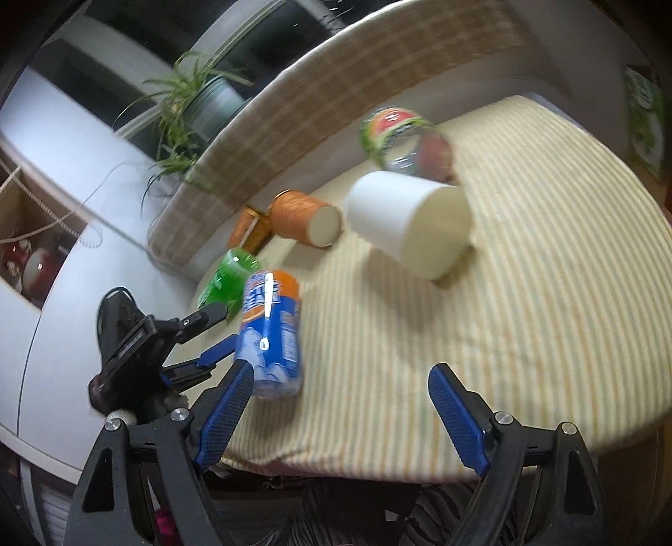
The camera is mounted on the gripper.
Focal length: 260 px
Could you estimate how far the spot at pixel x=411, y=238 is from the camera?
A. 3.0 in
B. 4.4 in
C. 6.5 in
C
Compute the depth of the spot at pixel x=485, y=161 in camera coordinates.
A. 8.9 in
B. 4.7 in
A
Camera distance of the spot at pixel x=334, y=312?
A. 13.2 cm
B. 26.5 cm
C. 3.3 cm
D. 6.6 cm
B
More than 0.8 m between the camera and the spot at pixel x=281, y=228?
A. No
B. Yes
A
